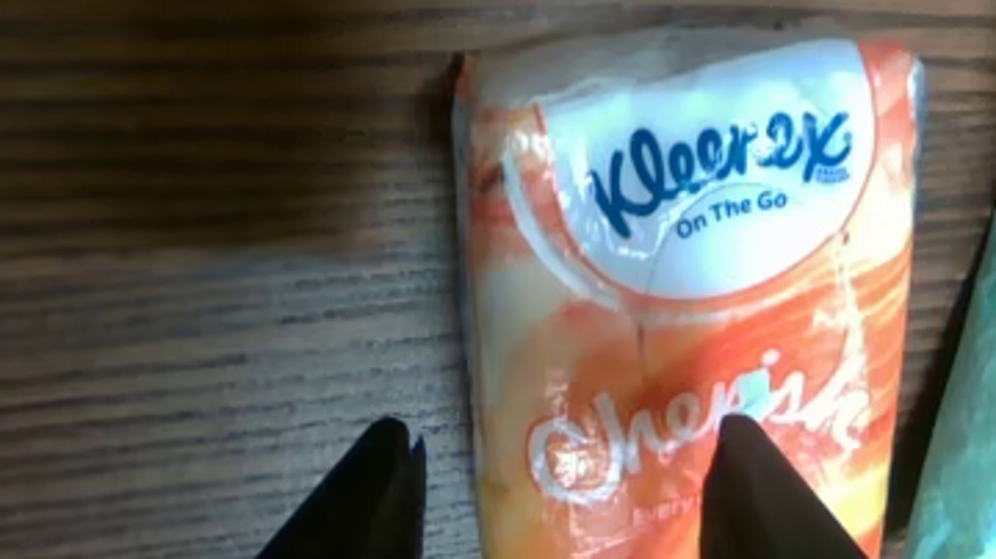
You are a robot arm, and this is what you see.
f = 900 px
Prompt: Does the orange Kleenex tissue pack lie to the left of the gripper? Format: JSON
Response: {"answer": false}

Prompt: To decrease the distance from the orange Kleenex tissue pack, which vertical direction in the image should the gripper take? Format: JSON
Response: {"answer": "up"}

